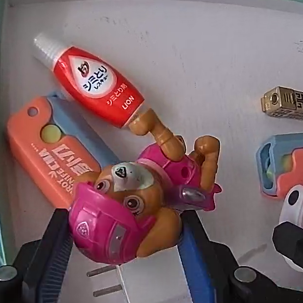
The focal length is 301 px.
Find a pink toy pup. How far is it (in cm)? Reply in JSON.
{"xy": [131, 209], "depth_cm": 10.4}
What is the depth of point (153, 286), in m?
0.138
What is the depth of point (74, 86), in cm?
16.1
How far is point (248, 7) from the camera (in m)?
0.219
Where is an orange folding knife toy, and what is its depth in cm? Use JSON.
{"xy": [57, 155], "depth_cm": 14.7}
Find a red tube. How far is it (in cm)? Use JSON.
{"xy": [91, 82], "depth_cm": 15.9}
